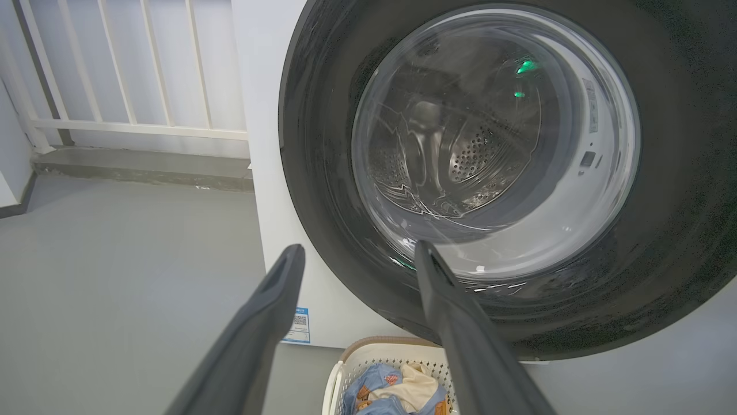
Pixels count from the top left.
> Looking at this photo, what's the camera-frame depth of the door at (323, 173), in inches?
Around 15.2in.
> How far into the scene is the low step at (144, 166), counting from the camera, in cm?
Around 122.3cm.
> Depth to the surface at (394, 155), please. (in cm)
Around 41.0cm.
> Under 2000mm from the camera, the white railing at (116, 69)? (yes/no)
Yes.
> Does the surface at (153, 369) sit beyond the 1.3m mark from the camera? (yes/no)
No.
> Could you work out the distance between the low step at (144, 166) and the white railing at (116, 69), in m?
Around 0.392m.
